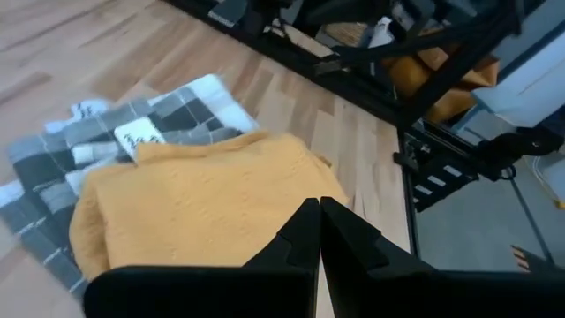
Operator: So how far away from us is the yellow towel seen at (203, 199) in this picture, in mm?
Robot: 246mm
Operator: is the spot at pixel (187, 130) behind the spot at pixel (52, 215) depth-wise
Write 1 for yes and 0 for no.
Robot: 1
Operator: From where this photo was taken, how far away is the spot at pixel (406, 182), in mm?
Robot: 516mm
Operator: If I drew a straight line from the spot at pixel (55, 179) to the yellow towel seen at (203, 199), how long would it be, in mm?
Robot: 131mm
